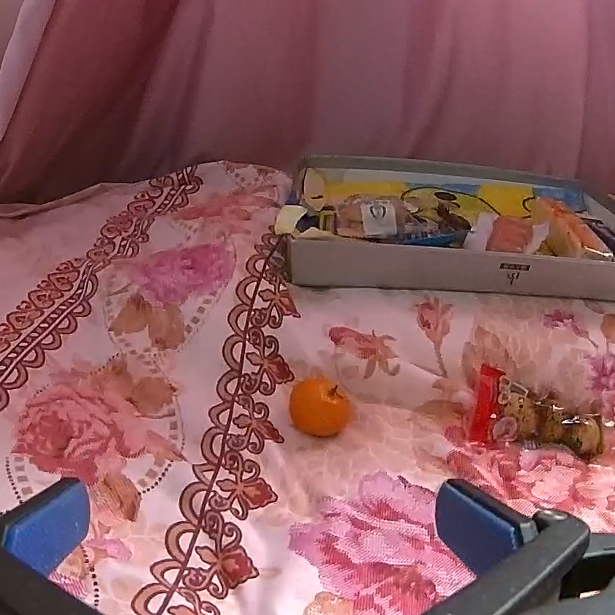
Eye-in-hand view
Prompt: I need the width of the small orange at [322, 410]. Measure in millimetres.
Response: ~38 mm.

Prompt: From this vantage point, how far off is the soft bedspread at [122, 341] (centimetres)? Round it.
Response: ~39 cm.

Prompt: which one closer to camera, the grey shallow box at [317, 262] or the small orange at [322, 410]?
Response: The small orange.

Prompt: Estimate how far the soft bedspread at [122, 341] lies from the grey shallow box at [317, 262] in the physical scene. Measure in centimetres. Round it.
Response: ~15 cm.

